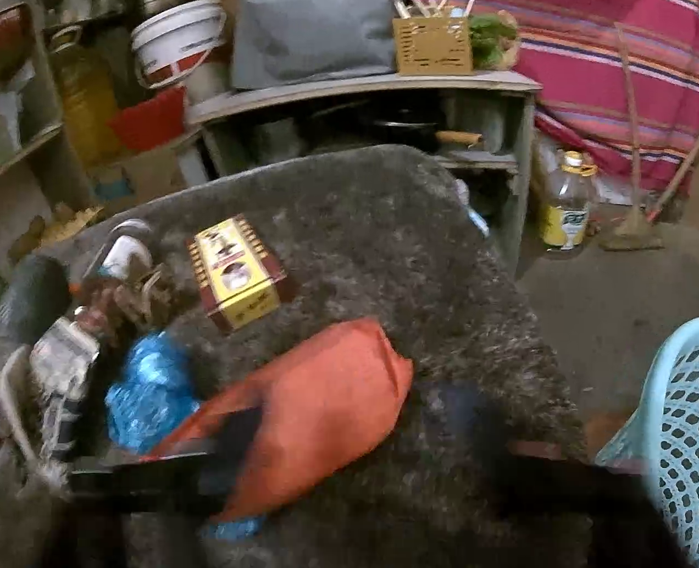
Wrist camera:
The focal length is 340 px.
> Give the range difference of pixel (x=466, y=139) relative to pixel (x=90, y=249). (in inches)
7.9
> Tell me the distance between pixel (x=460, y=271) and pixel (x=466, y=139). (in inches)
18.0
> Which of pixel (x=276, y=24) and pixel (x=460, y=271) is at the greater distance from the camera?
pixel (x=276, y=24)
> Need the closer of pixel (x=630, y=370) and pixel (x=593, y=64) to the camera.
pixel (x=630, y=370)
